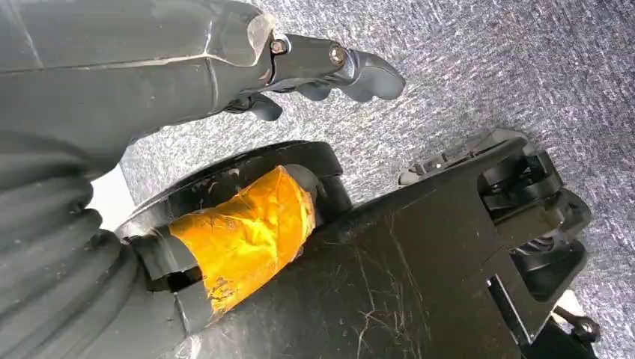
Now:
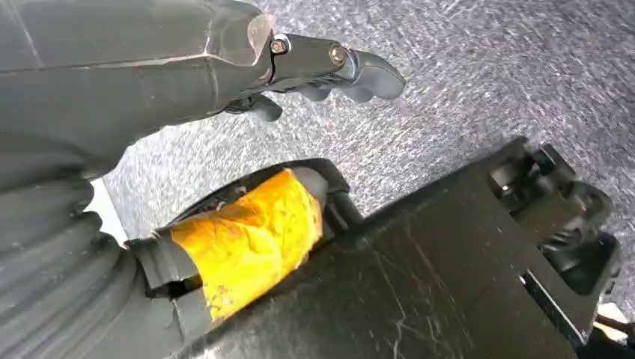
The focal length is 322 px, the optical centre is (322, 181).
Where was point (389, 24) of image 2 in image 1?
out of view
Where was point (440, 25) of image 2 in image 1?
out of view
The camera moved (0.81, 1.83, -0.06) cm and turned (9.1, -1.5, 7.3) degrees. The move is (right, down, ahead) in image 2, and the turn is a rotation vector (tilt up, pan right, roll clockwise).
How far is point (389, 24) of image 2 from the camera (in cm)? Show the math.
Match in image 1: out of view, so can't triangulate
Estimated depth ≈ 62.0 cm
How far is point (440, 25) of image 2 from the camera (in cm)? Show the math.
Match in image 1: out of view, so can't triangulate
Estimated depth ≈ 56.8 cm
